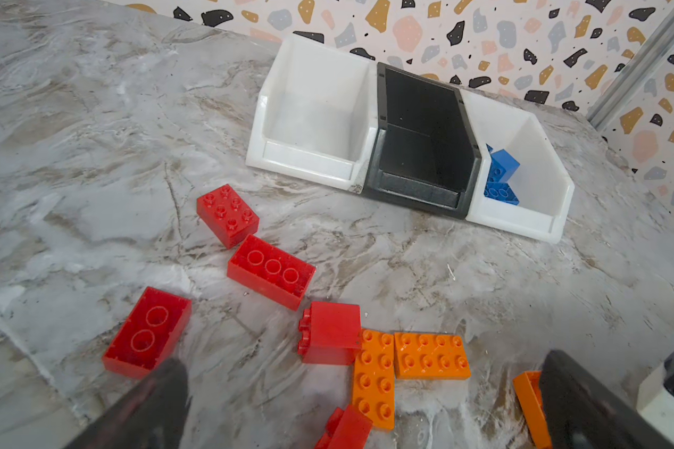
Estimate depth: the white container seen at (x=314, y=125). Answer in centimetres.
46.4 centimetres.
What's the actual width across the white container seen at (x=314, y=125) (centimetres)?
12.1 centimetres.
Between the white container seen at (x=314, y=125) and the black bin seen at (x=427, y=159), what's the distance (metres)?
0.160 metres.
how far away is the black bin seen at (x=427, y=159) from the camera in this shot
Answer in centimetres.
49.0 centimetres.
